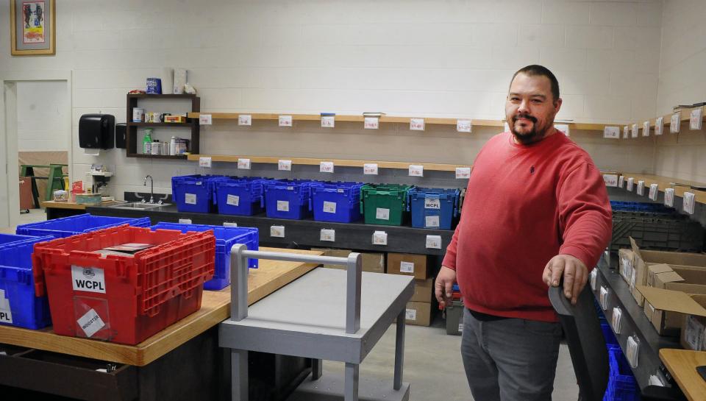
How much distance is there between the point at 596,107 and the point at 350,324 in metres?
4.03

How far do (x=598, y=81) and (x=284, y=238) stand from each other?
127 inches

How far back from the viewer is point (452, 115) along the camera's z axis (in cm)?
545

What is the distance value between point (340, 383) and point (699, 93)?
299cm

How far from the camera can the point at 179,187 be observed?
543 cm

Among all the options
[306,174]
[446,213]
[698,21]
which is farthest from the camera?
[306,174]

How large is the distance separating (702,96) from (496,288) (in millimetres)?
2540

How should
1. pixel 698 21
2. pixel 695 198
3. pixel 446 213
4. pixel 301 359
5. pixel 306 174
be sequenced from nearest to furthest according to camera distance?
pixel 695 198
pixel 301 359
pixel 698 21
pixel 446 213
pixel 306 174

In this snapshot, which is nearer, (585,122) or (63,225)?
(63,225)

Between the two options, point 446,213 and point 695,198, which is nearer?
point 695,198

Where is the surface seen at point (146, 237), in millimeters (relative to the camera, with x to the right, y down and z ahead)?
(-873, 156, 2379)

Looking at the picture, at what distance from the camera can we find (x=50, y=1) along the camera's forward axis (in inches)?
252

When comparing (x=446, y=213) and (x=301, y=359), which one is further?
(x=446, y=213)

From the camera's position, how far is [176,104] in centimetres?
611

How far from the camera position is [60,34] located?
21.1ft

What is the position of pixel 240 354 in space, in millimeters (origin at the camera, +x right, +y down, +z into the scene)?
(-449, 615, 2248)

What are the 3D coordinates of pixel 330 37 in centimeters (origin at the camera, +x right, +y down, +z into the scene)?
(-23, -164, 566)

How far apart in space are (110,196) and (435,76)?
389cm

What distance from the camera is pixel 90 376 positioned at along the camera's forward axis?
1.82m

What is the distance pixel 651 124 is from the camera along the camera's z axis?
3.77 m

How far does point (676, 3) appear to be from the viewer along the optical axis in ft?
14.9

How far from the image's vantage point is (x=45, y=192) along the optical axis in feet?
35.6

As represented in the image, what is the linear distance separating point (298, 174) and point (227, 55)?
146 centimetres
